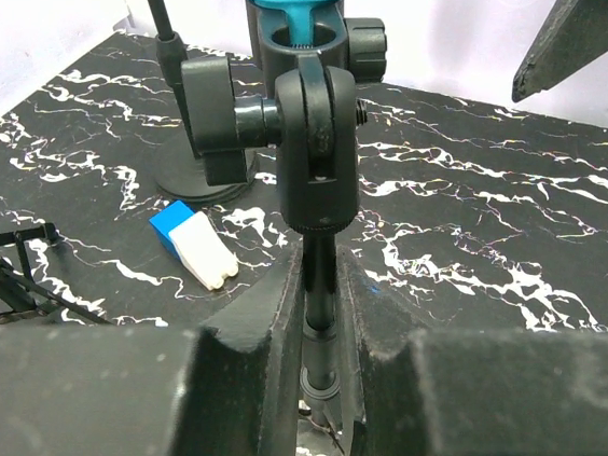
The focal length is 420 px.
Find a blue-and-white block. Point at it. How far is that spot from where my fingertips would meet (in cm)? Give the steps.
Where the fingertips would meet: at (319, 254), depth ≈ 14.9 cm
Blue-and-white block: at (185, 232), depth ≈ 33.8 cm
Forward = object depth − fingertip depth = 33.8 − 14.9 = 18.9 cm
Right of the fingertips ≈ -11.0 cm
Down from the fingertips ≈ 0.5 cm
Total distance = √(forward² + right² + down²) = √(18.9² + (-11.0)² + 0.5²) = 21.9 cm
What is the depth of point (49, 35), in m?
0.547
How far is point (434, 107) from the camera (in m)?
0.513
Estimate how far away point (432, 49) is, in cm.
51.7
